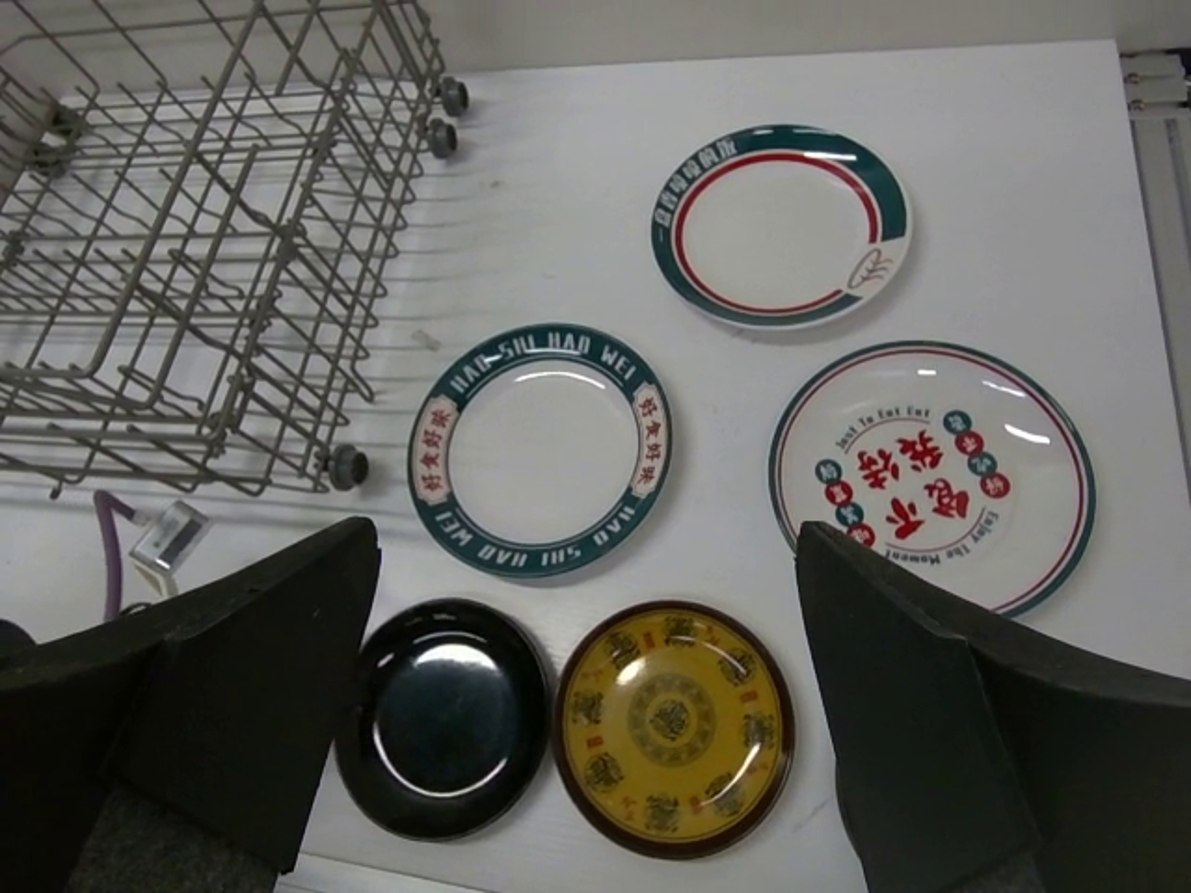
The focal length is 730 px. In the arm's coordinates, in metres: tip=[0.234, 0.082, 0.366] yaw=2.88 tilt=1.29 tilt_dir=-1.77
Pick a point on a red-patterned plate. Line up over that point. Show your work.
Red-patterned plate: at (931, 475)
Where the gripper would land: (715, 686)
Gap right in the image ≈ 0.151 m
Gap up in the image ≈ 0.133 m
Image right, in the arm's axes = (cos(yaw), sin(yaw)) = (cos(2.88), sin(2.88)) = (-0.966, 0.259)
Image up, in the arm's axes = (-sin(yaw), cos(yaw)) = (-0.259, -0.966)
Move = gap right * image right + gap up * image up = 0.151 * (-0.966, 0.259) + 0.133 * (-0.259, -0.966) = (-0.180, -0.089) m
Goal = tip + move = (0.234, 0.082) + (-0.180, -0.089) = (0.054, -0.007) m
Length of the move = sqrt((-0.180)^2 + (-0.089)^2) = 0.201 m
Lined up already (within 0.02 m)? 0.201 >= 0.02, so no
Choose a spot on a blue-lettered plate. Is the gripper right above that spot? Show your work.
Blue-lettered plate: at (544, 454)
Where the gripper would land: (715, 686)
Gap right in the image ≈ -0.117 m
Gap up in the image ≈ 0.165 m
Image right, in the arm's axes = (cos(yaw), sin(yaw)) = (cos(2.88), sin(2.88)) = (-0.966, 0.259)
Image up, in the arm's axes = (-sin(yaw), cos(yaw)) = (-0.259, -0.966)
Move = gap right * image right + gap up * image up = -0.117 * (-0.966, 0.259) + 0.165 * (-0.259, -0.966) = (0.070, -0.190) m
Goal = tip + move = (0.234, 0.082) + (0.070, -0.190) = (0.304, -0.108) m
Length of the move = sqrt(0.070^2 + (-0.190)^2) = 0.202 m
Lined up (within 0.02 m)? 0.202 >= 0.02, so no
